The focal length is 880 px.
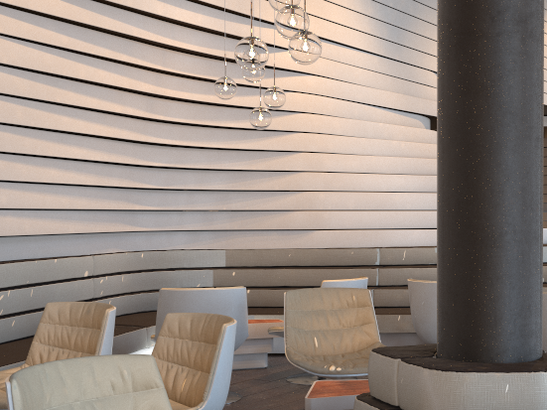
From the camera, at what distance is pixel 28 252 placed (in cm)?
632

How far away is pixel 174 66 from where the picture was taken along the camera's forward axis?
7.05 m

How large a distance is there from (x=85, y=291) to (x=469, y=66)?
4599 mm

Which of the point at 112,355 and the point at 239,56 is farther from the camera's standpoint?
the point at 239,56

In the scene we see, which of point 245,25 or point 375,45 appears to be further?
point 375,45

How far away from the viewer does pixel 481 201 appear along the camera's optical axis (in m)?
2.92

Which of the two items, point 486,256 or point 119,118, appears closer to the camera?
point 486,256

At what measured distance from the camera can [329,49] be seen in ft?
27.6

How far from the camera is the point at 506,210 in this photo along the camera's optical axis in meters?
2.91

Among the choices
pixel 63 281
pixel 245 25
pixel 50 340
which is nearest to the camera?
pixel 50 340

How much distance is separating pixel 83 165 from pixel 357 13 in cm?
353

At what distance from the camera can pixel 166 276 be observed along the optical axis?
7.84m

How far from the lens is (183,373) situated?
4034mm

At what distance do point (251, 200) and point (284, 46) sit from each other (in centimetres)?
141

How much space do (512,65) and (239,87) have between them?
4.92 meters

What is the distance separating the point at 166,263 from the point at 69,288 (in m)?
1.33

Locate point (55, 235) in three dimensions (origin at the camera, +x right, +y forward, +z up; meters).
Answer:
(-1.60, 6.62, -0.23)

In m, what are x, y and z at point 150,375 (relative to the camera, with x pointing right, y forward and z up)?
(-0.40, 2.88, -0.56)

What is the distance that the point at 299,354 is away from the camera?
5.13 m

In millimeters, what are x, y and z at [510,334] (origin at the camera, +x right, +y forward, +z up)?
(806, 2906, -438)

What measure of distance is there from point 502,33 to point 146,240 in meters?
5.26

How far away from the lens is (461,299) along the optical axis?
2.96 meters

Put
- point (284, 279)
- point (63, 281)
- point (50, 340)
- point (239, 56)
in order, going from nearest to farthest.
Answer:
point (239, 56)
point (50, 340)
point (63, 281)
point (284, 279)
